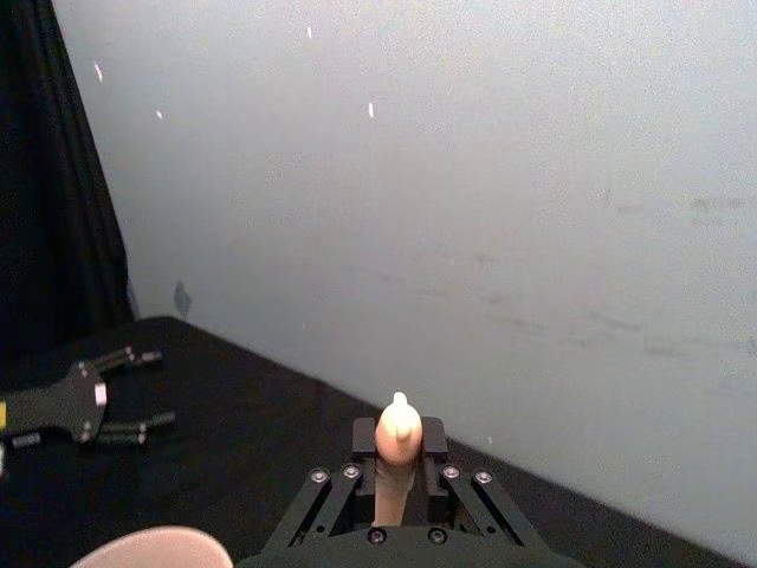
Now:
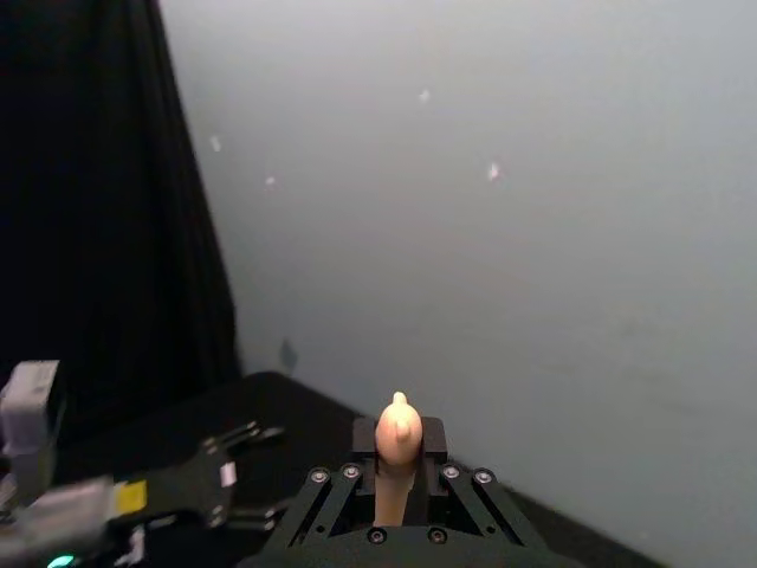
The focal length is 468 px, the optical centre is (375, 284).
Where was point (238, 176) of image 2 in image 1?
[124, 111]
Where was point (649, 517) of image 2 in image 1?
[493, 421]
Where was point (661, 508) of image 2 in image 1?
[502, 412]
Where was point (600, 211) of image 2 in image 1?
[456, 148]
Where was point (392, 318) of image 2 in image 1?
[280, 257]
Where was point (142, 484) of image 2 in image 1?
[3, 405]
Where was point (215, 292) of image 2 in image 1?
[103, 236]
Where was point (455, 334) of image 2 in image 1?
[337, 269]
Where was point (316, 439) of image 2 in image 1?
[206, 376]
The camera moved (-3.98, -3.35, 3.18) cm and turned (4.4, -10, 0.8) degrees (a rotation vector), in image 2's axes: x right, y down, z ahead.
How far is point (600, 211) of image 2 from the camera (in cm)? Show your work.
Match in image 1: (456, 148)
Lens distortion: small
With the camera's turn undone = (456, 148) rotated by (-4.4, 10, -0.8) degrees = (539, 179)
Parallax in x = 539 - 600 = -61 px
Pixels from centre = 539 - 375 = 164 px
Depth = (focal length * move right - pixels from centre * move ahead) / parallax = (468 * (-3.98) - 164 * 3.18) / (-61) = (-1862.64 - 521.52) / (-61) = -2384.16 / (-61) = 39.1 cm
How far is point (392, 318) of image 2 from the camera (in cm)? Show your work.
Match in image 1: (280, 257)
Lens distortion: small
With the camera's turn undone = (280, 257) rotated by (-4.4, 10, -0.8) degrees = (363, 294)
Parallax in x = 363 - 392 = -29 px
Pixels from centre = 363 - 375 = -12 px
Depth = (focal length * move right - pixels from centre * move ahead) / parallax = (468 * (-3.98) - (-12) * 3.18) / (-29) = (-1862.64 - (-38.16)) / (-29) = -1824.48 / (-29) = 62.9 cm
